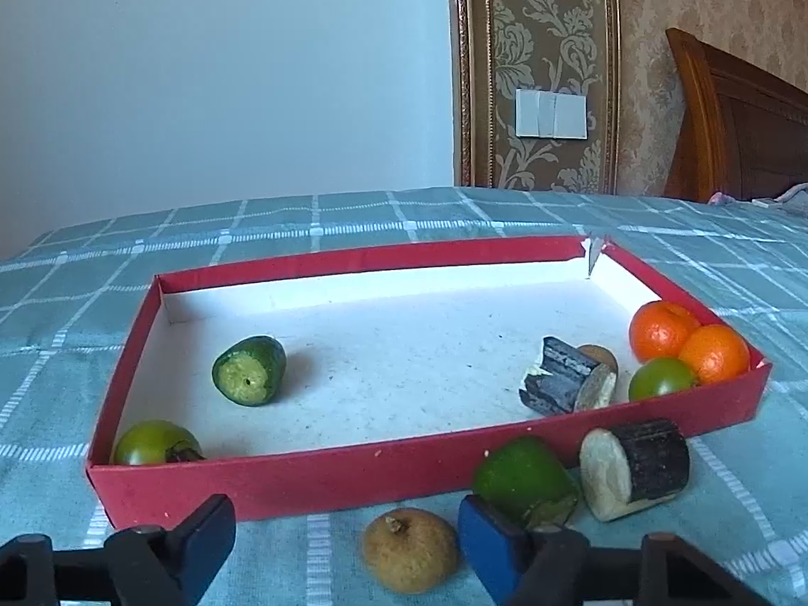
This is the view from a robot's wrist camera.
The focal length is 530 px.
Query: How far should the jaws open to grab the dark green fruit at pixel 247,373?
Result: 3.5cm.
Query: I'd like to know the distance between the dark green fruit at pixel 247,373 and the brown kiwi-like fruit at pixel 408,546.
Result: 11.6cm.
